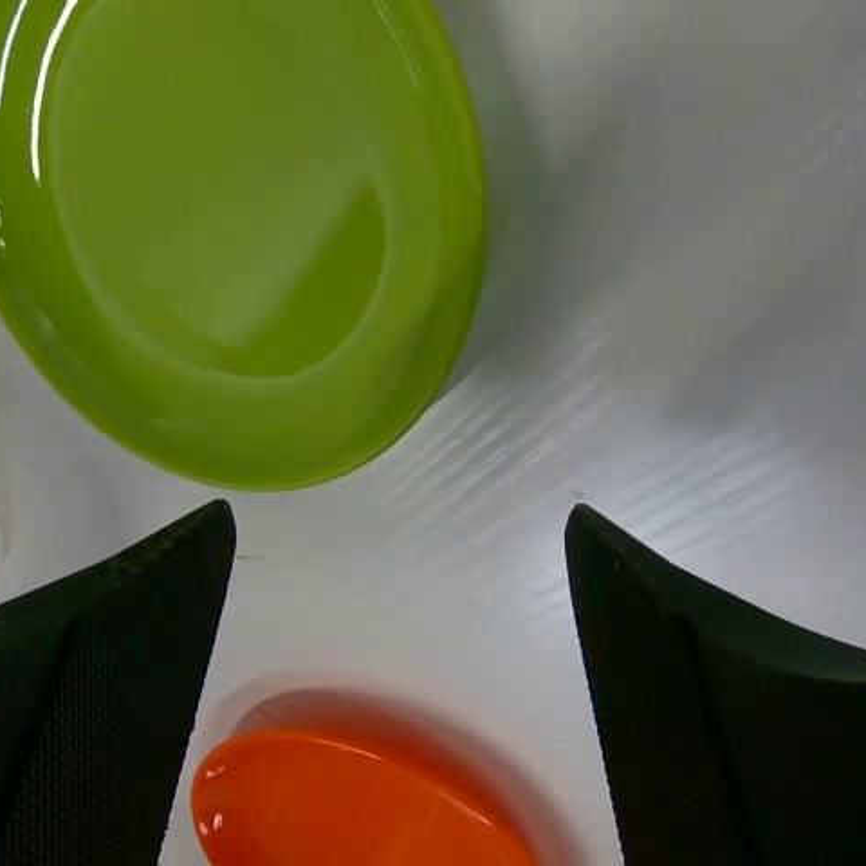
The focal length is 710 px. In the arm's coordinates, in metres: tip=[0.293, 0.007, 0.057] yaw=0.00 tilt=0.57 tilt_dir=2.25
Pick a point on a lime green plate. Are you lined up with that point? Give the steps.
Lime green plate: at (219, 199)
Going straight down, the gripper lands at: (467, 433)
Offset right in the picture ≈ -0.065 m
Offset up in the picture ≈ 0.057 m
Picture right, in the arm's axes = (cos(yaw), sin(yaw)) = (cos(0.00), sin(0.00)) = (1.000, 0.000)
Picture up, in the arm's axes = (-sin(yaw), cos(yaw)) = (0.000, 1.000)
Move = offset right × picture right + offset up × picture up = -0.065 × (1.000, 0.000) + 0.057 × (0.000, 1.000) = (-0.065, 0.057) m
Goal = tip + move = (0.293, 0.007) + (-0.065, 0.057) = (0.228, 0.064) m
Distance to move = √((-0.065)² + 0.057²) = 0.086 m
Lined up (within 0.02 m)? 0.086 ≥ 0.02, so no
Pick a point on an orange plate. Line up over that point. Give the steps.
Orange plate: at (284, 798)
Going straight down, the gripper lands at: (467, 433)
Offset right in the picture ≈ -0.067 m
Offset up in the picture ≈ -0.165 m
Picture right, in the arm's axes = (cos(yaw), sin(yaw)) = (cos(0.00), sin(0.00)) = (1.000, 0.000)
Picture up, in the arm's axes = (-sin(yaw), cos(yaw)) = (0.000, 1.000)
Move = offset right × picture right + offset up × picture up = -0.067 × (1.000, 0.000) + (-0.165) × (0.000, 1.000) = (-0.067, -0.165) m
Goal = tip + move = (0.293, 0.007) + (-0.067, -0.165) = (0.226, -0.158) m
Distance to move = √((-0.067)² + (-0.165)²) = 0.178 m
Already lined up (within 0.02 m)? 0.178 ≥ 0.02, so no
